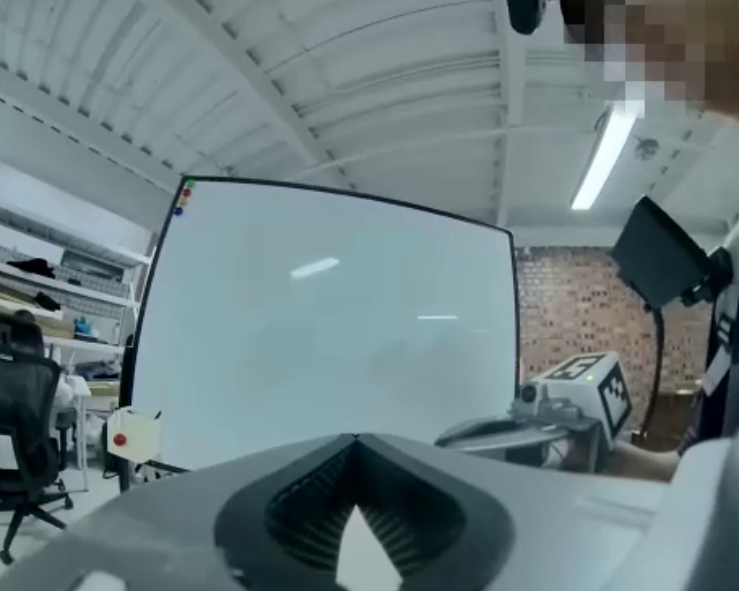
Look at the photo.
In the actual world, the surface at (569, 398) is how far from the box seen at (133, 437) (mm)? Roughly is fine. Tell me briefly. My estimate is 789 mm.
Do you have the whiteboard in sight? Yes
